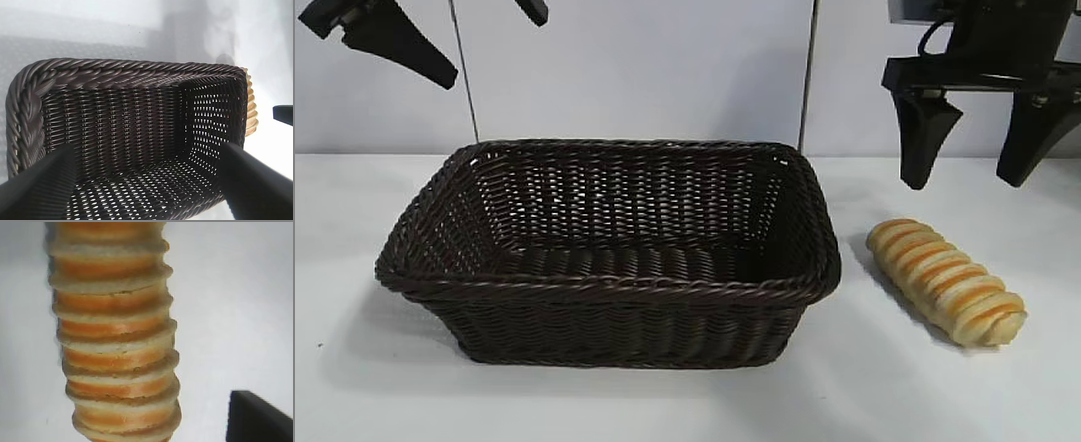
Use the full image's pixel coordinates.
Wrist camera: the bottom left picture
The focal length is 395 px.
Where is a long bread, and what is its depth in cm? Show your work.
Position in the image: (112, 320)
Edges: (57, 328), (171, 318)
Size in the image = √((171 − 57)² + (328 − 318)²) = 114 px
Actual size ≈ 5.5 cm
Distance = focal length × actual size / size in the image = 395 × 5.5 / 114 = 19.1 cm
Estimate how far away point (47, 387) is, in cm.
24.2
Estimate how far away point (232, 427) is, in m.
0.117
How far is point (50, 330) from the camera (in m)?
0.231
